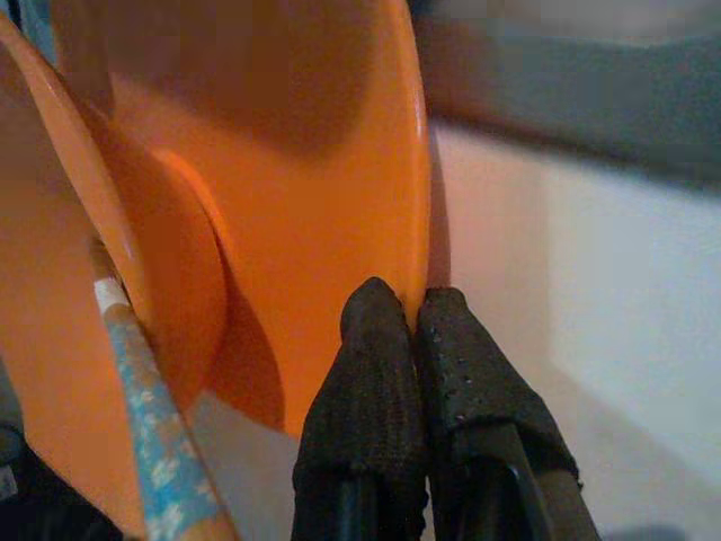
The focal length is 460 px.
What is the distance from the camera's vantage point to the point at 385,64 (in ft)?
0.288

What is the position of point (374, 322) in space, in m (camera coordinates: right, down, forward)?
(0.002, 0.008, 0.074)

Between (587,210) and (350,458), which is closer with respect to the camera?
(350,458)

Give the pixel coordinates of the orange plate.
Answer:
[304, 203]

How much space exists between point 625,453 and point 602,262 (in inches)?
1.56

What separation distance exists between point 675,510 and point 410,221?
76mm

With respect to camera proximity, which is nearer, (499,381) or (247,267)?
(499,381)

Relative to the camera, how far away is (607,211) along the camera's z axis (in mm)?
85

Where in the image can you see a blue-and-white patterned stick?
(151, 428)

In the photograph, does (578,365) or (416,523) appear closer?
(416,523)

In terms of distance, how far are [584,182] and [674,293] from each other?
0.084ft

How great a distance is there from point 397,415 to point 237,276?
0.104 m

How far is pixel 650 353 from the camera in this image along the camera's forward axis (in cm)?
8.5

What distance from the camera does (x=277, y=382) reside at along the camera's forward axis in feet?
0.460

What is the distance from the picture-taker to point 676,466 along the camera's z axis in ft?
0.280

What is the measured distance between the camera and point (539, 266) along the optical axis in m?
0.095

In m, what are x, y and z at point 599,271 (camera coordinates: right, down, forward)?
(0.047, 0.000, 0.088)

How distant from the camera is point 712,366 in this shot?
0.079 meters

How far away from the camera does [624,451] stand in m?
0.091
